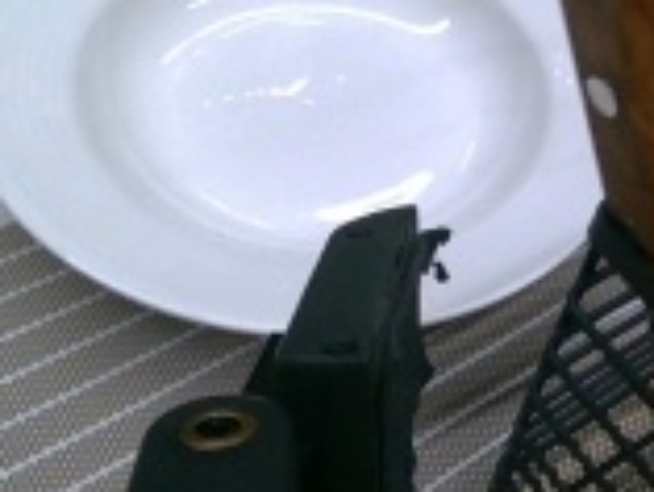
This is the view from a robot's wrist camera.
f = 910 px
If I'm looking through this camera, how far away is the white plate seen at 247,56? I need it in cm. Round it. It's roughly 33 cm from the lens.
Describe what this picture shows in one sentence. A black gripper reaches over a shiny white plate on a striped woven surface, with a black mesh holder and a brown wooden object at the right.
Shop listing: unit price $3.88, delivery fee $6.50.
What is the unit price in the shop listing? $3.88
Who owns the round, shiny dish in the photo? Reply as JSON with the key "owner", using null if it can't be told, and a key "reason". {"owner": null, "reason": "The photo doesn't show who owns it."}
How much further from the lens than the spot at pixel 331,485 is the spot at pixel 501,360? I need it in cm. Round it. Approximately 19 cm.
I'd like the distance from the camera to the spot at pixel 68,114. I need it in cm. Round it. 29 cm from the camera.
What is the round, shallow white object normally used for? Serving food
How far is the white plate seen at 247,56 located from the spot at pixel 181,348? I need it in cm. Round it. That's roughly 11 cm.
